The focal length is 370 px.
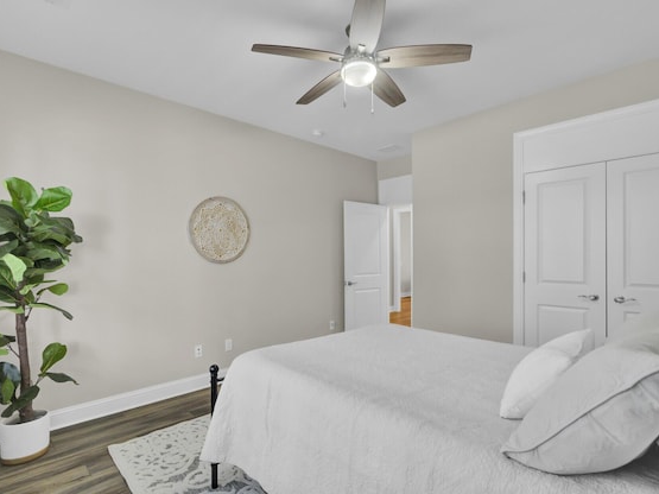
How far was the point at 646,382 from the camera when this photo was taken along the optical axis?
2.80 feet

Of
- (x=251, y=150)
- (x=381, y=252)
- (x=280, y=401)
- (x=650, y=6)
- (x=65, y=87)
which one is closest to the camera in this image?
(x=280, y=401)

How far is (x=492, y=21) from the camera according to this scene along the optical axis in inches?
87.7

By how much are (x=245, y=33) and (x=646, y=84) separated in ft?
9.53

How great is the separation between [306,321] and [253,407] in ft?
8.93

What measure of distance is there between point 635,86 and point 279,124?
10.2 feet

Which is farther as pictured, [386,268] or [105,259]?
[386,268]

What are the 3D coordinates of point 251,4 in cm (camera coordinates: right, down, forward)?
(-44, -137, 211)

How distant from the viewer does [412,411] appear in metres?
1.33

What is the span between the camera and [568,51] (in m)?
2.55

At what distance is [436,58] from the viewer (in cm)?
210

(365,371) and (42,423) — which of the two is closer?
(365,371)

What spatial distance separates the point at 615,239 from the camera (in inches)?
111

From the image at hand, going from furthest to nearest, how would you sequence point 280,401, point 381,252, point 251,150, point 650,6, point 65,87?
point 381,252 → point 251,150 → point 65,87 → point 650,6 → point 280,401

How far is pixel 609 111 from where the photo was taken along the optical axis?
2.84 meters

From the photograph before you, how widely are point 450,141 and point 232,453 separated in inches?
134

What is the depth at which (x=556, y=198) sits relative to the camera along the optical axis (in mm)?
3142

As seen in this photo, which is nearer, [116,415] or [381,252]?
[116,415]

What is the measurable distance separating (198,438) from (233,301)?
58.8 inches

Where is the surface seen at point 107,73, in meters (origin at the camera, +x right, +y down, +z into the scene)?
(-1.73, -1.35, 2.93)

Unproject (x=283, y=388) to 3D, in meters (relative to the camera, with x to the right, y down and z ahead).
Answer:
(-0.21, 0.65, 1.70)

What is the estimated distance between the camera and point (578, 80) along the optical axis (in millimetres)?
2955

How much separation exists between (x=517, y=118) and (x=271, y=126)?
247cm
